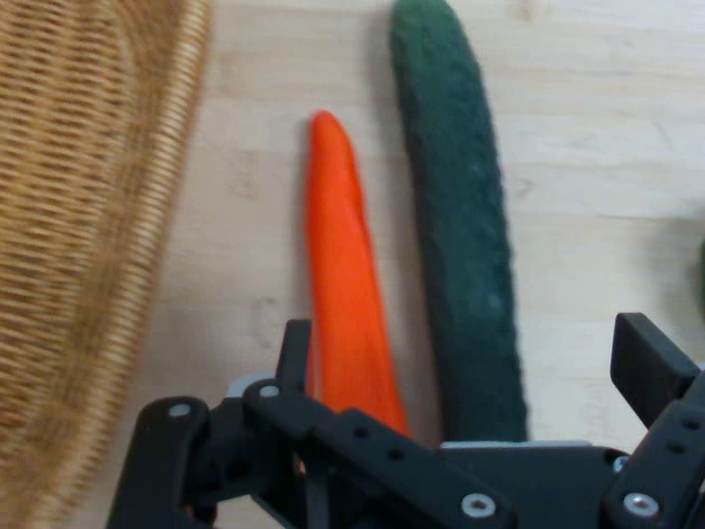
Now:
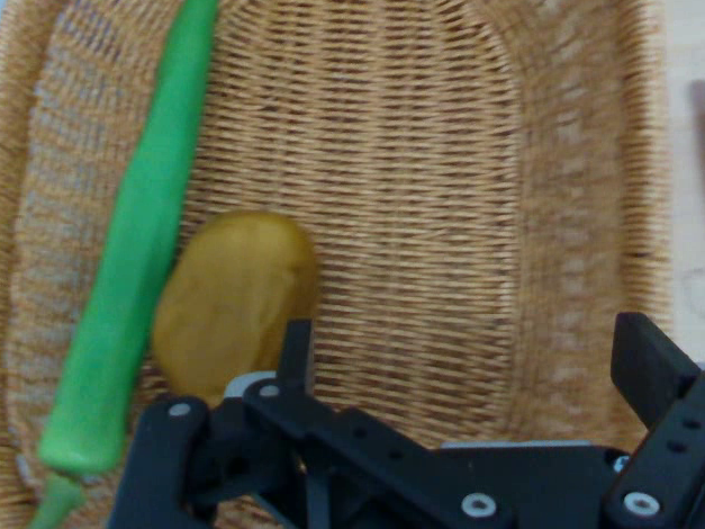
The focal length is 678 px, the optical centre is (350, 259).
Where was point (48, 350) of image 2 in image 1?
out of view
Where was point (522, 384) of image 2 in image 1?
[60, 391]
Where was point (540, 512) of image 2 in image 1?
on the gripper
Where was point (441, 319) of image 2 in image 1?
[1, 314]
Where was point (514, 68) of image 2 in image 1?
[132, 69]
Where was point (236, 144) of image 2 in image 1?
out of view
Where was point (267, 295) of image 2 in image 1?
out of view
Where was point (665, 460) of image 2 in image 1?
on the gripper
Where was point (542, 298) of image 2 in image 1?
[101, 305]
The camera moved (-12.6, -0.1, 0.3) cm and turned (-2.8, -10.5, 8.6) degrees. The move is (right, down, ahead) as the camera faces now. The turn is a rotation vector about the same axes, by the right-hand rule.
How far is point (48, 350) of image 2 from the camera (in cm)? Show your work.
In image 1: out of view, so can't triangulate
Depth ≈ 29.5 cm
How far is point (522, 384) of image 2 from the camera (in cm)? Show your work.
In image 1: (60, 391)
Lens distortion: small
Corrected for the turn = (60, 391) rotated by (2.8, 10.5, -8.6) degrees = (218, 381)
Shift in x = 218 - 522 = -304 px
Pixels from centre = 218 - 350 = -132 px
Depth = (focal length × move right - pixels from centre × move ahead) / shift = (678 × (-12.6) - (-132) × 0.3) / (-304) = (-8542.8 - (-39.6)) / (-304) = -8503.2 / (-304) = 28.0 cm
